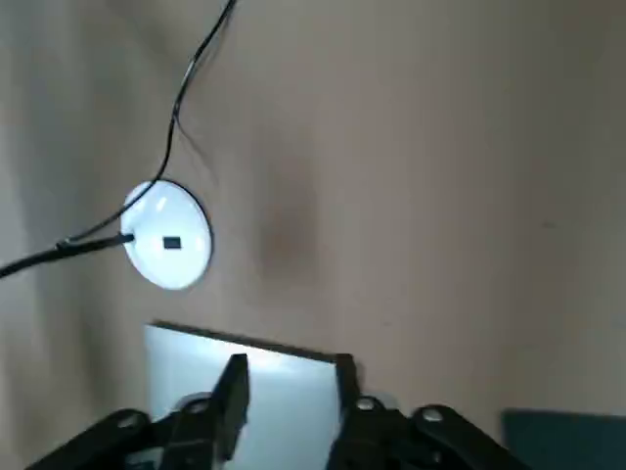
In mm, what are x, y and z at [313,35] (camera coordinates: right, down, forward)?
(-1, -194, 363)

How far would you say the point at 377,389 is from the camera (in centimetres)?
41.7

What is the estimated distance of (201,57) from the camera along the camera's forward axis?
415mm

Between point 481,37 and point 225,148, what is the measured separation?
0.897ft

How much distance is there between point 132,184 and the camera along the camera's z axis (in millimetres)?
494

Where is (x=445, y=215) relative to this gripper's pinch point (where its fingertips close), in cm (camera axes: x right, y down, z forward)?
(13.0, -7.4, 19.5)

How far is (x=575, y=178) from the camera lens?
30.5 centimetres

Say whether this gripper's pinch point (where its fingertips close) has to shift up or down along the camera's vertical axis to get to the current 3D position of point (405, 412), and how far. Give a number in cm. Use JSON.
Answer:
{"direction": "down", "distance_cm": 13.6}

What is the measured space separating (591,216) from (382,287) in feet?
0.62

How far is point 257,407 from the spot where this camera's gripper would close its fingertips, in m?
0.37

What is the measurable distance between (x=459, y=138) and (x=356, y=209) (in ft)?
0.38

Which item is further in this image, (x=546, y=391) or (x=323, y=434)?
(x=323, y=434)

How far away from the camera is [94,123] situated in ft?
1.64

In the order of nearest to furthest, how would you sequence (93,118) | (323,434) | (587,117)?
1. (587,117)
2. (323,434)
3. (93,118)

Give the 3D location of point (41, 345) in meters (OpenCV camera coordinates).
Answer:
(-0.477, 0.190, 0.657)

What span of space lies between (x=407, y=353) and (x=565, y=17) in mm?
323

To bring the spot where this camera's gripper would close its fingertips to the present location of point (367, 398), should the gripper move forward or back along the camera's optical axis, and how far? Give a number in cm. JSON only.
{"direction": "back", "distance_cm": 4.7}

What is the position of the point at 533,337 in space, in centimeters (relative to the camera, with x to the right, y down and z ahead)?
(20.0, 9.2, 34.2)

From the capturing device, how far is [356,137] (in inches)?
14.47

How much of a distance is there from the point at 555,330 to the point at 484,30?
264 mm

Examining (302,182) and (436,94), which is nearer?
(436,94)

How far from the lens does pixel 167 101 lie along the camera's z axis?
0.45m

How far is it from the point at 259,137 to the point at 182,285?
0.21 meters

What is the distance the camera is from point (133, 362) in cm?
56.9

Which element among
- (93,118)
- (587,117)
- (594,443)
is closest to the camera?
(587,117)

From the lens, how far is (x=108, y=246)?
447 mm

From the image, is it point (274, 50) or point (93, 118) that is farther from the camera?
point (93, 118)
